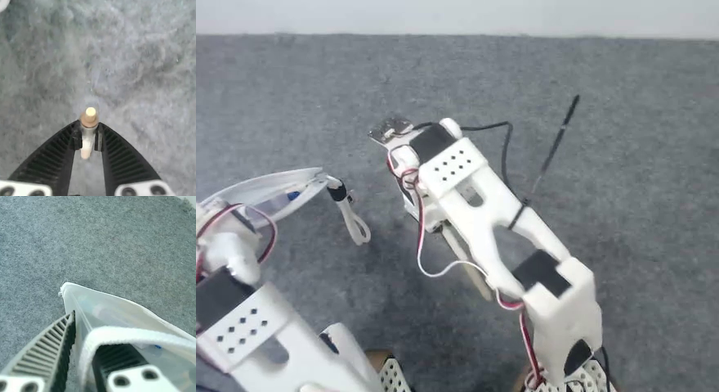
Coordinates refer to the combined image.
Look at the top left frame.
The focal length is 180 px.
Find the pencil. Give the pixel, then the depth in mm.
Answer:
(88, 116), 118 mm

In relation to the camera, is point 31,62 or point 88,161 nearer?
point 31,62

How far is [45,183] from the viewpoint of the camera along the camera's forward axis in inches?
3.21

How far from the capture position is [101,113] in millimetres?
196

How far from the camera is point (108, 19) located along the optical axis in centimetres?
15.5

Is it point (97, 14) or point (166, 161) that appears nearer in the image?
point (97, 14)

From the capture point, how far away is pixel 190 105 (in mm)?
187

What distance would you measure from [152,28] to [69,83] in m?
0.09

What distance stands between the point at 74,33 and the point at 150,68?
0.250 ft

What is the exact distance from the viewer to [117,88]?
18.2 cm

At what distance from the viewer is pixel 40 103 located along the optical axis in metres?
0.19

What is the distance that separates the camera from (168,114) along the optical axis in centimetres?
19.3

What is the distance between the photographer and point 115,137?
11.9 centimetres

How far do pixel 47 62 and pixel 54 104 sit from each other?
0.04 m

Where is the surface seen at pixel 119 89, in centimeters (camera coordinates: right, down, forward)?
(2.2, -0.9, 18.3)

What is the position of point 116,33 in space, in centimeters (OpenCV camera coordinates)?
(1.6, -5.6, 16.0)

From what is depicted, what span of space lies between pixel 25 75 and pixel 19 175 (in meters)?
0.12

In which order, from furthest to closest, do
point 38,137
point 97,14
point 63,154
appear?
point 38,137
point 97,14
point 63,154
